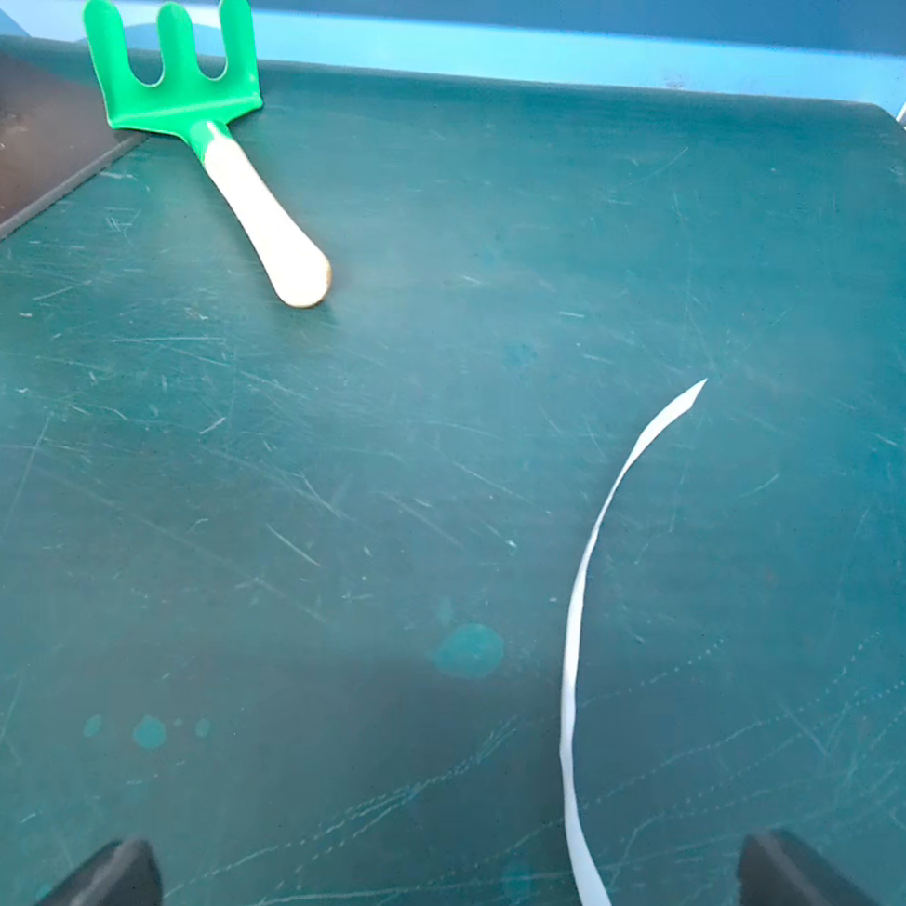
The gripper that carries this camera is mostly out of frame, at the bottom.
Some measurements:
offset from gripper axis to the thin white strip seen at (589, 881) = 1.3 inches right, 2.0 inches down
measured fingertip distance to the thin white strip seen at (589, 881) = 2.8 inches
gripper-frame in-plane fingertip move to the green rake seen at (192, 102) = 5.0 inches left, 4.9 inches up
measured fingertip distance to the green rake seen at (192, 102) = 13.5 inches
